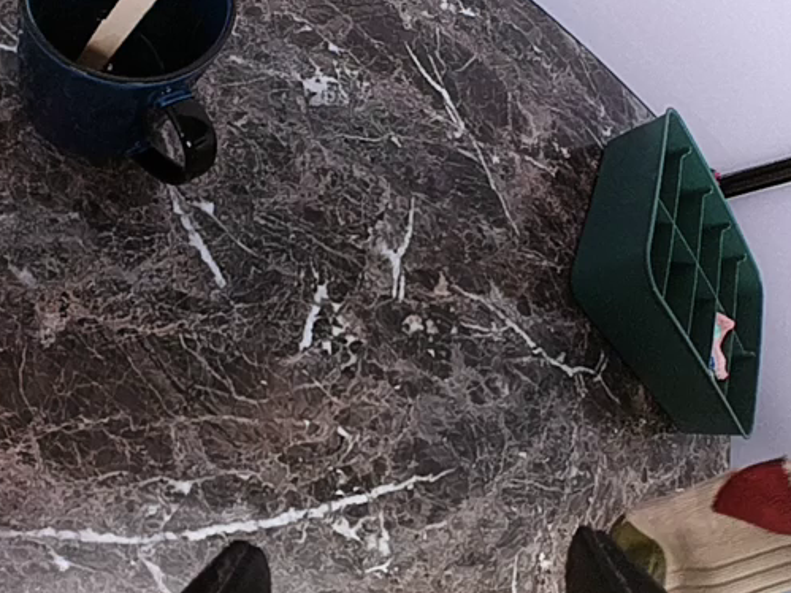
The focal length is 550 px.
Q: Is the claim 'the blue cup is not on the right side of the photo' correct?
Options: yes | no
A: yes
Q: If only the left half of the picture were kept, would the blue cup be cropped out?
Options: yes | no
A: no
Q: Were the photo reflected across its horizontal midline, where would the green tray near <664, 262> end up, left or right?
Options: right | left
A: right
